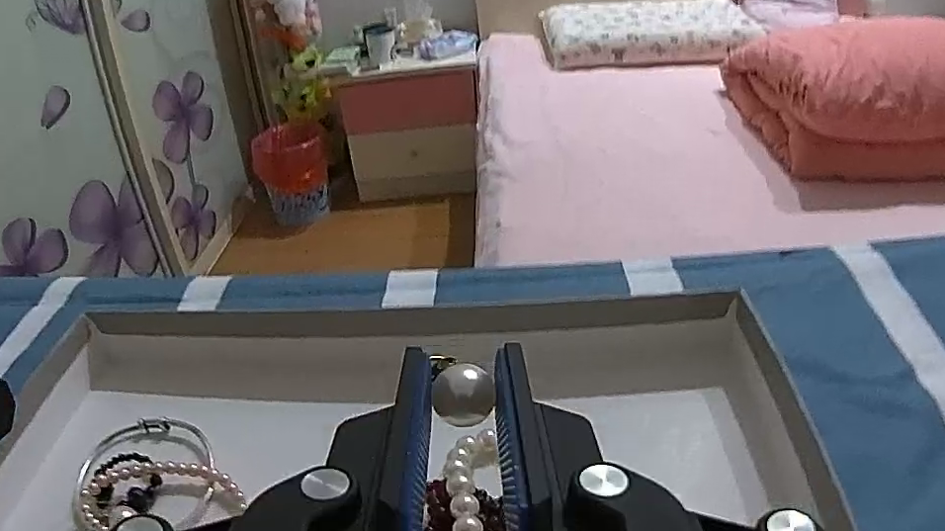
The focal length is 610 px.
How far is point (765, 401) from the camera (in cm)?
20.5
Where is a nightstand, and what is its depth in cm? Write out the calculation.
Location: (406, 112)
Opposite edges: (404, 58), (420, 195)
Span in pixels = √((420 − 404)² + (195 − 58)²) = 138 px
Physical span ≈ 44.8 cm
Distance = focal length × physical span / span in pixels = 610 × 44.8 / 138 = 198.0 cm
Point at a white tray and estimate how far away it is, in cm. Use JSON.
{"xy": [687, 398], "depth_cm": 23.2}
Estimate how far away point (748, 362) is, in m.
0.224
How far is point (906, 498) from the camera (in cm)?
16.3
